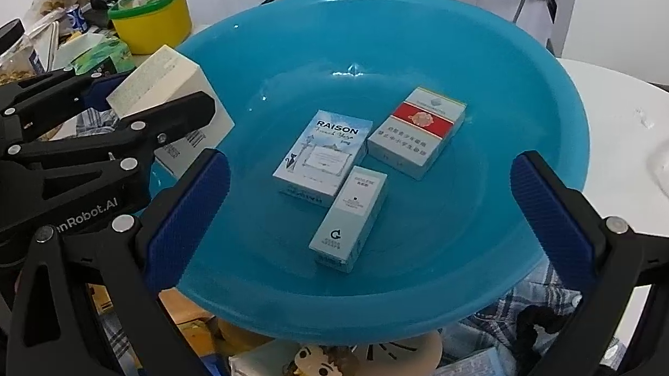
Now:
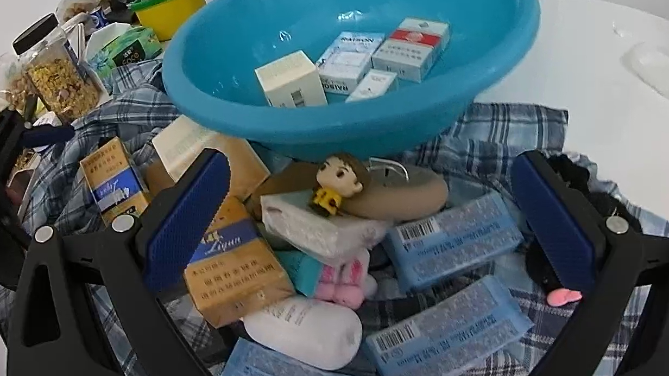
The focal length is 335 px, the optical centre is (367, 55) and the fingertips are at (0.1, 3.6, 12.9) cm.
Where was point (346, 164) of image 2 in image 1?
[331, 362]
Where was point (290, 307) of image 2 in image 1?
out of view
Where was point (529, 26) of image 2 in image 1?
[579, 160]
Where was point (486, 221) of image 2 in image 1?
out of view
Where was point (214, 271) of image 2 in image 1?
out of view
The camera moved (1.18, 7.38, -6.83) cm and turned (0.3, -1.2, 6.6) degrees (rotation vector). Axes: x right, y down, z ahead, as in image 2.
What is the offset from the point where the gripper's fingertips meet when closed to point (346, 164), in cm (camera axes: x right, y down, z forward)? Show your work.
Match in image 1: (331, 362)
Lens distortion: too large to triangulate
Depth by eye ≈ 16.1 cm
Right of the camera ≈ -1.1 cm
Down from the camera ≈ 5.4 cm
Offset = (right, down, depth) - fingertips = (-1.1, 5.4, 16.1) - (0.1, 3.6, 12.9) = (-1.2, 1.8, 3.2) cm
Between the fingers? no
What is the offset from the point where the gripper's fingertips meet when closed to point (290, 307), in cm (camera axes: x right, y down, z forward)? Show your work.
Match in image 1: out of view, so can't triangulate
Depth by eye ≈ 13.1 cm
Right of the camera ≈ -3.9 cm
Down from the camera ≈ 12.8 cm
Offset = (right, down, depth) - fingertips = (-3.9, 12.8, 13.1) - (0.1, 3.6, 12.9) = (-4.0, 9.2, 0.2) cm
Between the fingers? no
